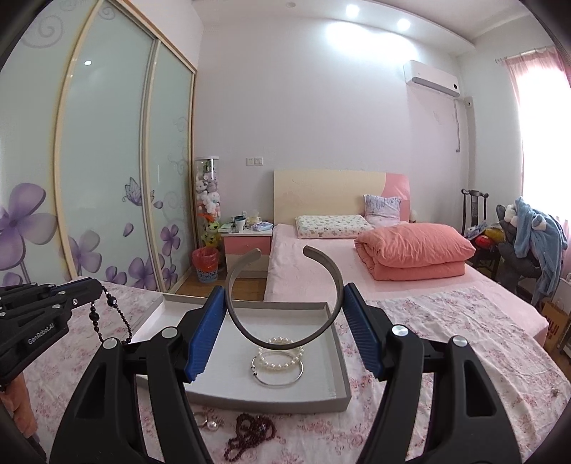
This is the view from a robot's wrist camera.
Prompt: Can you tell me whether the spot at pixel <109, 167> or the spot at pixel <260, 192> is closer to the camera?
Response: the spot at pixel <109, 167>

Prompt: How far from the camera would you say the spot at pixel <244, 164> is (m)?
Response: 2.15 metres

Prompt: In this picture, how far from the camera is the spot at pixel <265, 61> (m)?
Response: 1.86 metres

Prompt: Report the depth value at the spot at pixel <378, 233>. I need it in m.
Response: 1.23 metres

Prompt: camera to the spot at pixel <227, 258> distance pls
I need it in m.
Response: 2.01 metres

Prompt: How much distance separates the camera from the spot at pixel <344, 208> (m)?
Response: 2.16 metres

